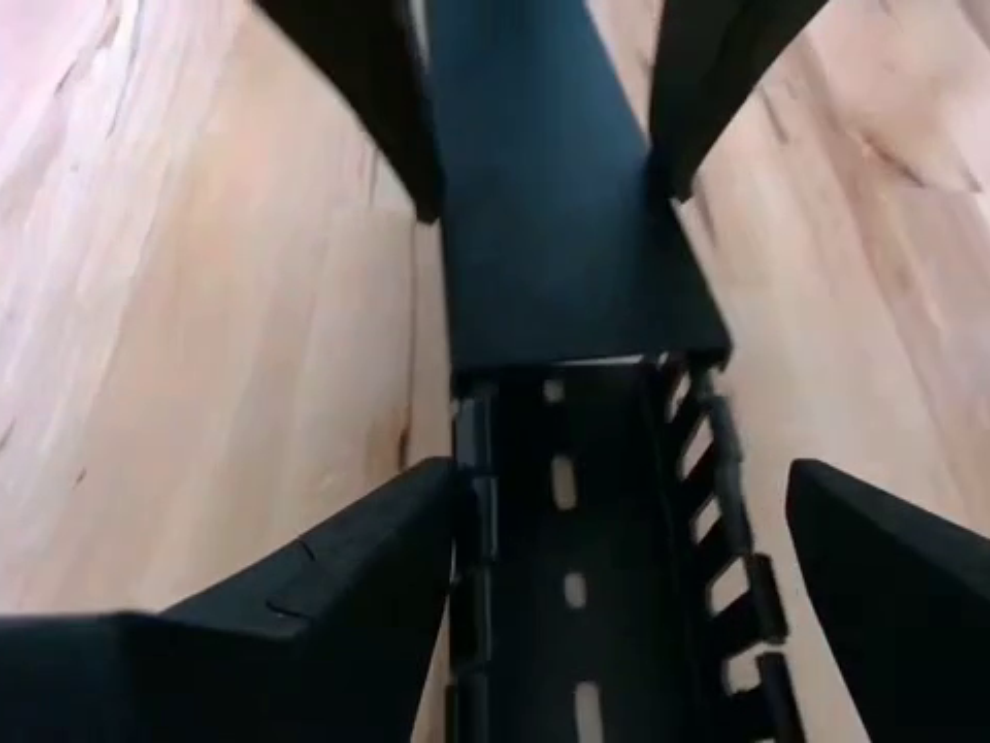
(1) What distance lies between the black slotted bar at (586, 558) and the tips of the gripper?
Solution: Around 0.029 metres to the black slotted bar at (586, 558).
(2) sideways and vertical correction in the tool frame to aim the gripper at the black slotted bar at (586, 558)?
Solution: To line the gripper up with the black slotted bar at (586, 558) in its own frame, it should move 0.007 metres to the left and 0.023 metres down.
